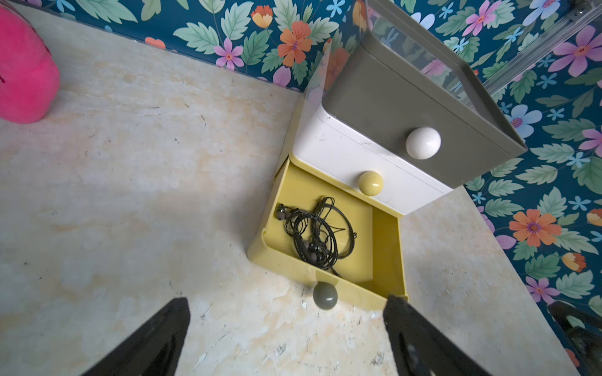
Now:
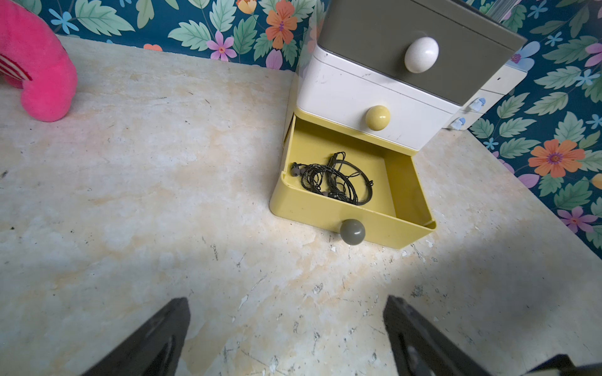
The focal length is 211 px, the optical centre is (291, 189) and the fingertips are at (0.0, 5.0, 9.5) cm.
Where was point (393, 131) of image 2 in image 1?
[384, 195]
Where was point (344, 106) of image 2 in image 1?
[340, 164]
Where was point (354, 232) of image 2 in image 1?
[327, 298]
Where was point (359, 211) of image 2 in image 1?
[334, 279]
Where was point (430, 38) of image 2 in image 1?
[433, 130]
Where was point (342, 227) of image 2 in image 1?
[316, 288]
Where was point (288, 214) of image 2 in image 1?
[264, 264]
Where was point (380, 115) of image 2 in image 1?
[373, 183]
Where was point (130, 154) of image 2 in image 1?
[108, 174]
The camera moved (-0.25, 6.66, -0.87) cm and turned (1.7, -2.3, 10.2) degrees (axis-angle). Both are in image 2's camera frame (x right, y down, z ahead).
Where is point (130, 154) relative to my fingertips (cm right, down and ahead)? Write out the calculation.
In image 1: (108, 174)
Lens distortion: small
Without the rotation = (108, 174) rotated by (-1.7, 2.3, -10.2) degrees = (123, 211)
Shift in y = 211 − 154 = 57 px
Pixels from centre = 211 − 189 = 22 px
Depth = (focal length × move down − pixels from centre × move ahead) ÷ shift = (211 × 6.66 − 22 × (-0.87)) ÷ 57 = (1405.26 − (-19.14)) ÷ 57 = 1424.4 ÷ 57 = 25.0 cm
Right of the camera ≈ -19.0 cm
Down from the camera ≈ -3.9 cm
From the fingertips = (right, down, depth) − fingertips = (-19.0, -3.9, 25.0) − (0.0, 5.0, 9.5) = (-19.0, -8.9, 15.5) cm
Between the fingers? no
